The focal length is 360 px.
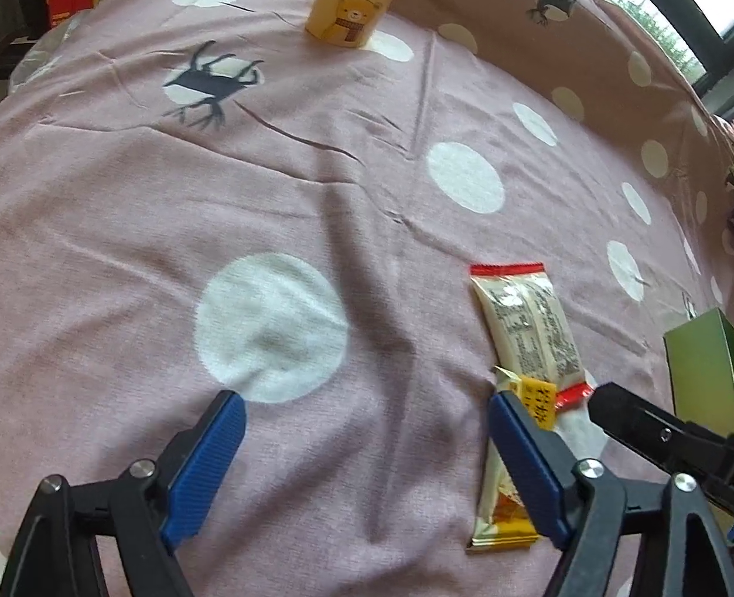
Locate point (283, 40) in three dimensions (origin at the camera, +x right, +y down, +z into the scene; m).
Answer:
(-0.072, -0.218, 0.241)

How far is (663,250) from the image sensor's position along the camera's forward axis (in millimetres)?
367

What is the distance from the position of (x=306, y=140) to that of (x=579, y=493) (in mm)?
213

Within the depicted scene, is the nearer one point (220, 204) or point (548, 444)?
point (548, 444)

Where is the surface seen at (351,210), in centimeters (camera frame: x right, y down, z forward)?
(-0.8, -4.6, 18.4)

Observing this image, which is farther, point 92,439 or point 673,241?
point 673,241

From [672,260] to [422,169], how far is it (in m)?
0.42

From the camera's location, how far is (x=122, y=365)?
11.6 centimetres

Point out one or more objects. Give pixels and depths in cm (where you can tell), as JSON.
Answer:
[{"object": "yellow packet", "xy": [512, 479]}, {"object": "cloth", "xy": [135, 209], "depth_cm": 14.2}, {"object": "white packet", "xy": [528, 326], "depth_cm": 19.2}]

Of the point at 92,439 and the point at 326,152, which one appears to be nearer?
the point at 92,439

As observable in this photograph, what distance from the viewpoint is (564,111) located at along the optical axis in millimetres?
426

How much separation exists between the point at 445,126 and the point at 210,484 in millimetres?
287

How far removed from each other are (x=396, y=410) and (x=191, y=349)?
89 mm

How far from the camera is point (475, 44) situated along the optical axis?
402 millimetres

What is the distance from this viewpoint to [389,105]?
25.0cm

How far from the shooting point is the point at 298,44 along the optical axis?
0.25 meters

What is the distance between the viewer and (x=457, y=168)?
248 millimetres

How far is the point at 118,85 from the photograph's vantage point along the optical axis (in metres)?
0.16
